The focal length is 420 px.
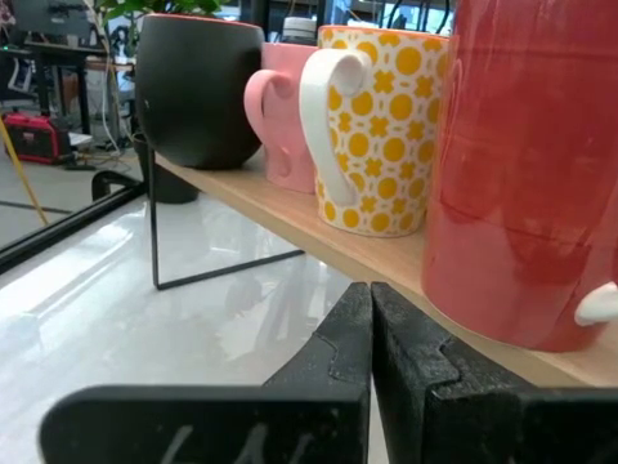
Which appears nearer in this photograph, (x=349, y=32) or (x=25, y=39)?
(x=349, y=32)

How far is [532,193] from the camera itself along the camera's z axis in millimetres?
129

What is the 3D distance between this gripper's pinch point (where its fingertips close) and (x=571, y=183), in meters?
0.074

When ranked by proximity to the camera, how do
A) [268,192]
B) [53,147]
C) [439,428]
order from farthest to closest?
1. [53,147]
2. [268,192]
3. [439,428]

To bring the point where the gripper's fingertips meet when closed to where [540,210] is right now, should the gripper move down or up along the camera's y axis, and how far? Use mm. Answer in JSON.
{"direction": "up", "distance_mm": 27}

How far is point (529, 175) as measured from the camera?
0.128 metres

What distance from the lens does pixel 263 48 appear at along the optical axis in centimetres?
28.4

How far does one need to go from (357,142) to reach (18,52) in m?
4.907

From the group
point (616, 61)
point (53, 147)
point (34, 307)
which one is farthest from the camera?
point (53, 147)

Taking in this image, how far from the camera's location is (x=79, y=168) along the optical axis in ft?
13.115

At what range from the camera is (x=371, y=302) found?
92 mm

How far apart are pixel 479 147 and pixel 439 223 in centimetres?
3.7

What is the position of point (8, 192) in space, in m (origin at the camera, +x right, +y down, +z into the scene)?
(-2.252, -0.294, 3.221)

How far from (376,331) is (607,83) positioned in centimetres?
9.4

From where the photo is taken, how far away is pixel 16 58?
14.091 ft

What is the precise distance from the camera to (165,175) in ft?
2.208

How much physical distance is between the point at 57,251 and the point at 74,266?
4.8 centimetres

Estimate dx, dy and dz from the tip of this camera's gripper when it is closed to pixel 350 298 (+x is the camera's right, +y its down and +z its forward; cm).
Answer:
(-0.6, -0.5, -1.4)

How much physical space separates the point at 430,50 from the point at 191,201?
585 mm

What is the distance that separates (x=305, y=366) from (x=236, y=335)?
342mm

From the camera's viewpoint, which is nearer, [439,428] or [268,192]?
[439,428]

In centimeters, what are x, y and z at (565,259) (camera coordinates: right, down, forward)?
(8.5, 0.9, 13.2)

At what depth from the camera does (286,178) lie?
296 millimetres

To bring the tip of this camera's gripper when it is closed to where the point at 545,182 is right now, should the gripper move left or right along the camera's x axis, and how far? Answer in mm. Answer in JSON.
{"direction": "right", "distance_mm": 58}

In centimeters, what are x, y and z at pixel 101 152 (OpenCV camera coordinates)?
(-215.8, -82.4, 444.1)

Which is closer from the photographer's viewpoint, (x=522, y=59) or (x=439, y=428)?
(x=439, y=428)

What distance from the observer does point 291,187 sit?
0.976 ft
